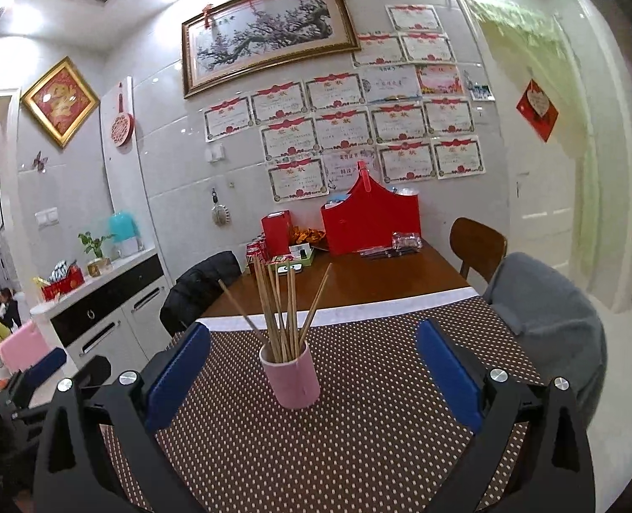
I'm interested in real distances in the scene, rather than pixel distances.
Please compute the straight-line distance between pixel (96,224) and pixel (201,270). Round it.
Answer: 0.96 m
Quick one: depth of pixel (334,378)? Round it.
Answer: 0.45 m
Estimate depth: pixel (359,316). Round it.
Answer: 0.63 m
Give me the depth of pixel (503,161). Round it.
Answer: 1.05 m
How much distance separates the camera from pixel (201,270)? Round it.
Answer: 0.98 m
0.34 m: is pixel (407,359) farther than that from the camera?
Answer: yes
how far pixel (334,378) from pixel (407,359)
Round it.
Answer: 0.14 m
